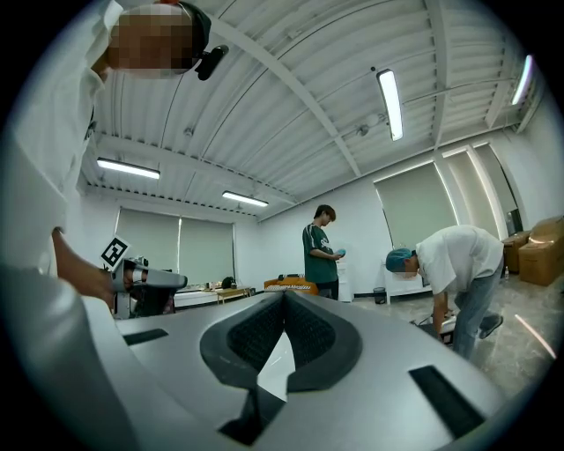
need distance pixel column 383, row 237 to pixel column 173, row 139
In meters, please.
4.32 metres

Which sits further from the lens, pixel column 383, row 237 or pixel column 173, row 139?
Pixel column 383, row 237

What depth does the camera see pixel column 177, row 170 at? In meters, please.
2.14 metres

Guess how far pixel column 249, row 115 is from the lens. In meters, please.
1.45 metres

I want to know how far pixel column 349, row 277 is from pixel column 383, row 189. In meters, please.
2.17 metres

